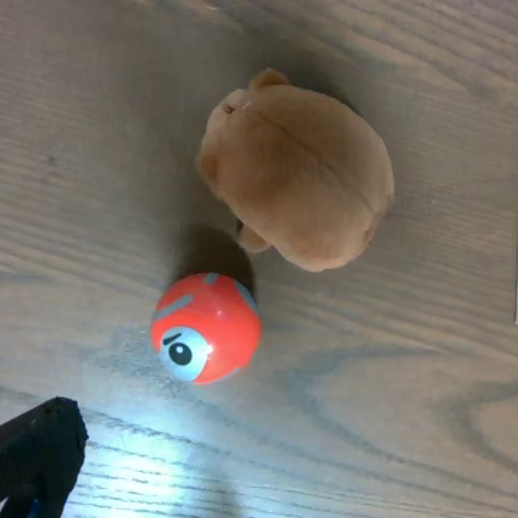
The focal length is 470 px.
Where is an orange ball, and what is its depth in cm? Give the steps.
Pixel: (205, 331)
Edge pixels: (205, 274), (205, 383)
Size in pixels = 383 − 274 = 109 px
Actual size ≈ 5.6 cm
Distance = focal length × actual size / size in pixels = 470 × 5.6 / 109 = 24.1 cm
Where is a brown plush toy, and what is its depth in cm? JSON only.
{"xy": [295, 158], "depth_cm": 22.3}
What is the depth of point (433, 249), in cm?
31.6
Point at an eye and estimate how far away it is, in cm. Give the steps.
Pixel: (183, 351)
Edge pixels: (162, 346), (206, 360)
Size in pixels = √((206 − 162)² + (360 − 346)²) = 46 px
Actual size ≈ 2.3 cm
Distance = focal length × actual size / size in pixels = 470 × 2.3 / 46 = 23.5 cm
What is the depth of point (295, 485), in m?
0.287
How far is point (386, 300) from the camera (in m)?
0.307
